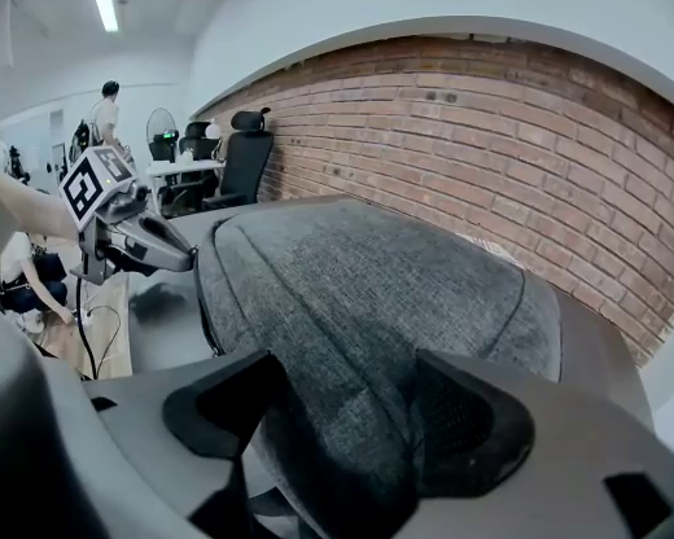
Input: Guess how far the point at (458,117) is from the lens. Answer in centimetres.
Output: 46.0 centimetres
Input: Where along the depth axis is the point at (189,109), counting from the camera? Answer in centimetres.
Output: 233.8 centimetres
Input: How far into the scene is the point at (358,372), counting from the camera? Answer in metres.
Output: 0.088 metres
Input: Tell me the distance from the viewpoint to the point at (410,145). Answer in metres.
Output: 0.609 metres
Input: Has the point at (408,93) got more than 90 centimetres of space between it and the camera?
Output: no
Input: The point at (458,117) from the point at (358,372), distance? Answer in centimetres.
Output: 74.8 centimetres
